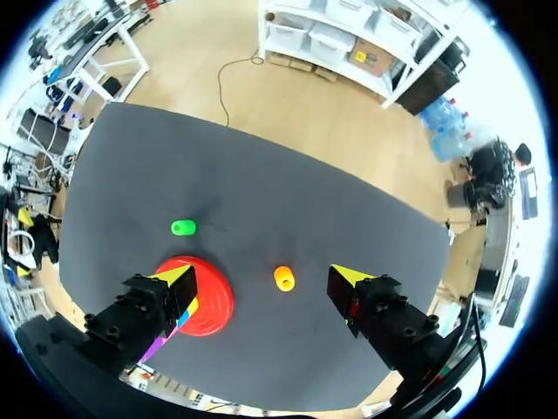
* **farther target (the spot at (336,256), the spot at (381,100)):** the spot at (381,100)
* **measured depth of the spot at (183,76):** 118.2 centimetres
* **sensor-to-spot at (207,68) distance:** 118.3 centimetres
* **nearer to lens (the spot at (198,309) / the spot at (241,136)):** the spot at (198,309)
* **distance between the spot at (198,309) and the spot at (381,100):** 168.4 centimetres
* **the spot at (347,144) distance from viewpoint:** 109.2 centimetres
* **the spot at (241,136) ↔ the spot at (336,256) distance:** 29.9 centimetres
